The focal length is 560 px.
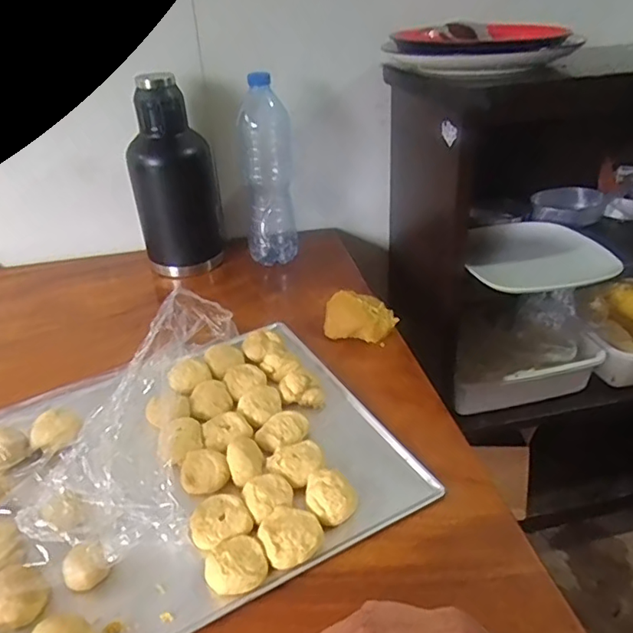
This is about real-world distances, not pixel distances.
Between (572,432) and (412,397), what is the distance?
781 mm

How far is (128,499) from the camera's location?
460 mm

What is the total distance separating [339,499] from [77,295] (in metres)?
0.563

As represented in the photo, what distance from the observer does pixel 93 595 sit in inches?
16.96

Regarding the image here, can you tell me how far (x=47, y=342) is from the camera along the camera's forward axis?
0.765 meters

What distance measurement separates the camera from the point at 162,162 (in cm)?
80.4

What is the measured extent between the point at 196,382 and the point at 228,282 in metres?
0.282

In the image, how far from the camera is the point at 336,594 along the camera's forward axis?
1.379 ft

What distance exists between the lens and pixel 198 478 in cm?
50.4

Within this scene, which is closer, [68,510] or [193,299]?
[68,510]

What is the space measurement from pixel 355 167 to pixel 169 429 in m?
0.647

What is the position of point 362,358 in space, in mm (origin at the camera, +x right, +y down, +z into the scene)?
(55, 50, 670)

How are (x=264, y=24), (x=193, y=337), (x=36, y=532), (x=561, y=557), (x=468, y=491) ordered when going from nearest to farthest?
(x=36, y=532) < (x=468, y=491) < (x=193, y=337) < (x=264, y=24) < (x=561, y=557)

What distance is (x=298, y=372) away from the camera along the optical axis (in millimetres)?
599

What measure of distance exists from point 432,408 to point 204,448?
0.781 feet

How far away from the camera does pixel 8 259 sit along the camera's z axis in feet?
3.043

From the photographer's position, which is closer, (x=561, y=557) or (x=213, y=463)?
(x=213, y=463)

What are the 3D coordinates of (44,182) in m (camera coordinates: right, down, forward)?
(-0.418, -0.205, 0.854)

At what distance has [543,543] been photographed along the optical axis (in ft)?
4.159

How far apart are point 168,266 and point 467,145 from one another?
477mm

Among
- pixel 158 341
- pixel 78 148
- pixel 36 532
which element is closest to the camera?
pixel 36 532

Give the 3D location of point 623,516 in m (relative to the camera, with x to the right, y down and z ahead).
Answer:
(0.719, 0.470, 1.303)

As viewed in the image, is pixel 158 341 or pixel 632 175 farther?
pixel 632 175
